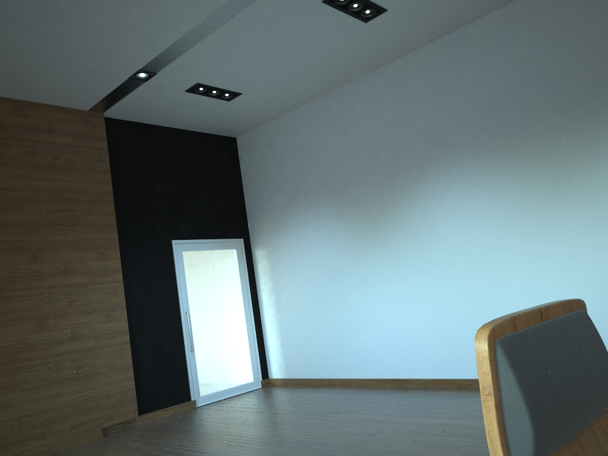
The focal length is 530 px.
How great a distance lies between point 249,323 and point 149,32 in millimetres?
4163

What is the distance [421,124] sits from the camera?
5.80m

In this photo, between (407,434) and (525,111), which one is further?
(525,111)

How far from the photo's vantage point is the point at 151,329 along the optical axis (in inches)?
253

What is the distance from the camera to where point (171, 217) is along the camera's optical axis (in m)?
6.89

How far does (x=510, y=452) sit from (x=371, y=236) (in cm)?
565

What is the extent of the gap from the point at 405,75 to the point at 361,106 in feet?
2.17

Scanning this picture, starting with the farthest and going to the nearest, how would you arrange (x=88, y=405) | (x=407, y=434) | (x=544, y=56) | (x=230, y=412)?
1. (x=230, y=412)
2. (x=88, y=405)
3. (x=544, y=56)
4. (x=407, y=434)

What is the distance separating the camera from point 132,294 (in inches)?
249

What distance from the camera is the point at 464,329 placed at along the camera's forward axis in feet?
18.2

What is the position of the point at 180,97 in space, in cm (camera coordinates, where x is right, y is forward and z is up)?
(-146, 619, 182)

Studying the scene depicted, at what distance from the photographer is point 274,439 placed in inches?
181

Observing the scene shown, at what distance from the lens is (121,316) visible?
19.9 feet

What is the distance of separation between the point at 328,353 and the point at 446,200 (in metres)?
2.54

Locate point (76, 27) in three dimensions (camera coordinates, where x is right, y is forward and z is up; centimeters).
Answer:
(-192, 444, 190)

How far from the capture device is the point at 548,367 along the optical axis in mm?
763

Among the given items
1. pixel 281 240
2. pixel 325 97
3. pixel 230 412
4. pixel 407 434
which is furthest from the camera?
pixel 281 240

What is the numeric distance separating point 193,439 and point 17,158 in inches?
135

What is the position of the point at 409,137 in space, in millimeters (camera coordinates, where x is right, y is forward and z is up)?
(1190, 5905, 1289)

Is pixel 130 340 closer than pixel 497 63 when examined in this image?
No

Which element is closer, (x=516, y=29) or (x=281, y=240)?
(x=516, y=29)

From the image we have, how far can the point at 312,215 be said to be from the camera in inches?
274

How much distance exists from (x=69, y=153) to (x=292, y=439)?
400cm
